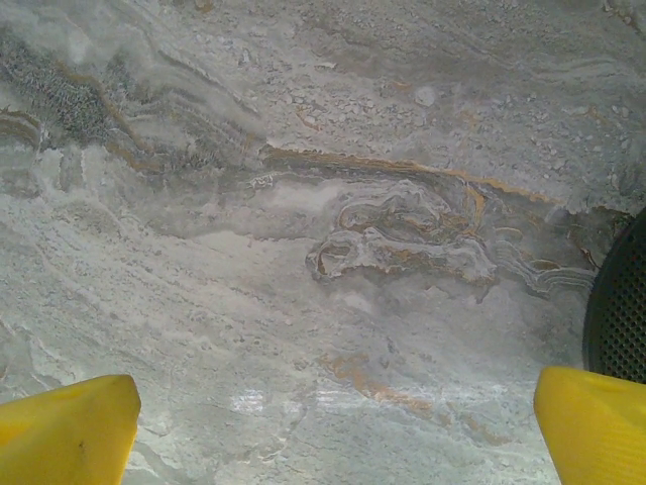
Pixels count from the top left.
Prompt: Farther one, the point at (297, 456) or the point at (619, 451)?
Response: the point at (297, 456)

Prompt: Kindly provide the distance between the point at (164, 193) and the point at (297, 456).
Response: about 167 millimeters

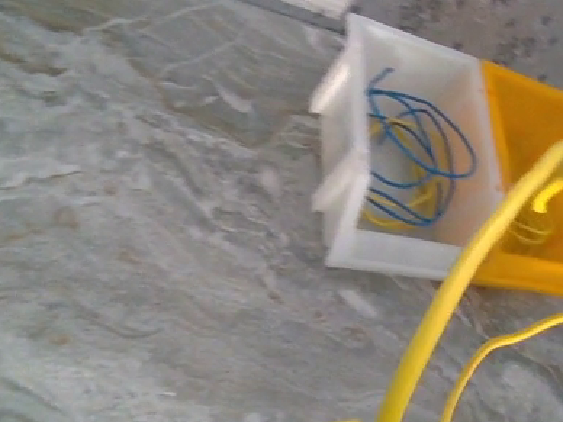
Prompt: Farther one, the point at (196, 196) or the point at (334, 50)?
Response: the point at (334, 50)

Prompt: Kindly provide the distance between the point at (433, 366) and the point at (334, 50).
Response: about 288 millimeters

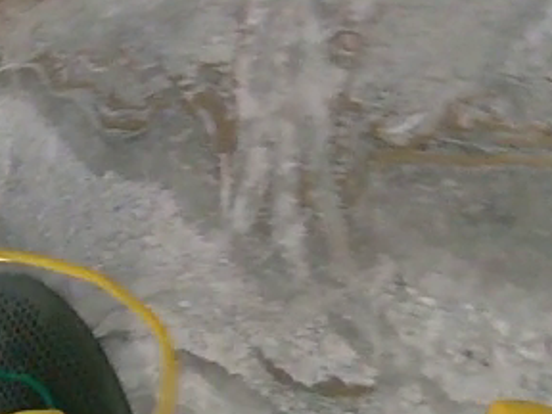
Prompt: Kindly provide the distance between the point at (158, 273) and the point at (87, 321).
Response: about 44 millimeters

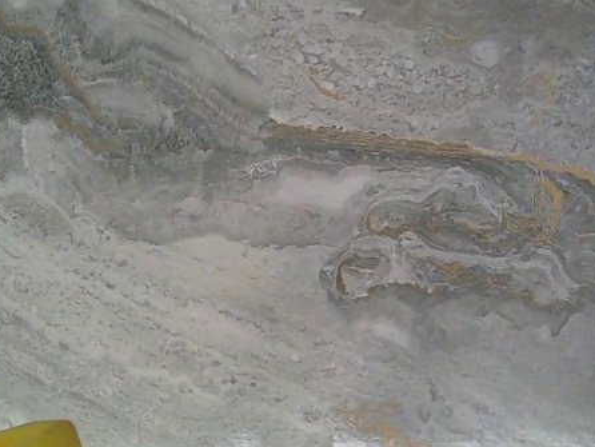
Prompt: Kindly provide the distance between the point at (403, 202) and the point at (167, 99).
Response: about 100 millimeters

